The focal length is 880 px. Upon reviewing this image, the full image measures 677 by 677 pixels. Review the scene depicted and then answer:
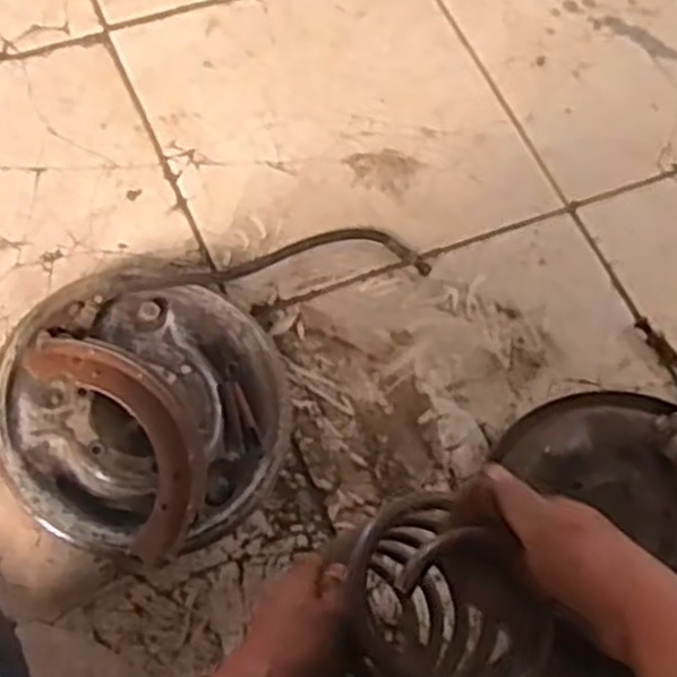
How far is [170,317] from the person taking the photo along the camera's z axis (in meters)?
0.846

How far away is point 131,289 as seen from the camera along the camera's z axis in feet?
2.687

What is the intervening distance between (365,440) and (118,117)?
1.506 feet

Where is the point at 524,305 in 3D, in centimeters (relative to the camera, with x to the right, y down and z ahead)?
(19.6, -3.4, 97.0)

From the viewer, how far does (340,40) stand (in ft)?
3.567

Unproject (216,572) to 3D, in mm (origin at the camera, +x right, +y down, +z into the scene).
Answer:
(-111, 214, 784)

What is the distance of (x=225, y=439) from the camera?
2.668 ft

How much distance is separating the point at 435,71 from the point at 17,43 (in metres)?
0.489

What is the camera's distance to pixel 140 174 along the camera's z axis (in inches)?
37.99

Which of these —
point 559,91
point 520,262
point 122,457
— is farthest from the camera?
point 559,91

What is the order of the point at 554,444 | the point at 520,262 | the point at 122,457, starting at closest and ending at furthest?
the point at 122,457 < the point at 554,444 < the point at 520,262

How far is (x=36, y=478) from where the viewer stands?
0.757 metres

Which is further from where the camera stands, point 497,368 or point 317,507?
point 497,368

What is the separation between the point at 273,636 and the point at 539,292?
592mm

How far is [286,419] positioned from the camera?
0.820 m

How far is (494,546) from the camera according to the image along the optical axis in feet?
1.740

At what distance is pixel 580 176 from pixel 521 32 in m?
0.210

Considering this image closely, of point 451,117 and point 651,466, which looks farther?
point 451,117

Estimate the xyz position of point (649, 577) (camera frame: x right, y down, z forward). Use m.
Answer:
(0.154, 0.120, 0.449)

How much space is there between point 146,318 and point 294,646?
425mm

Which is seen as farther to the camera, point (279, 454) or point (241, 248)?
point (241, 248)

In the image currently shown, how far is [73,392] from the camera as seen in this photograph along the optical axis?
784mm

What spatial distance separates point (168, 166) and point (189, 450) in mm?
361
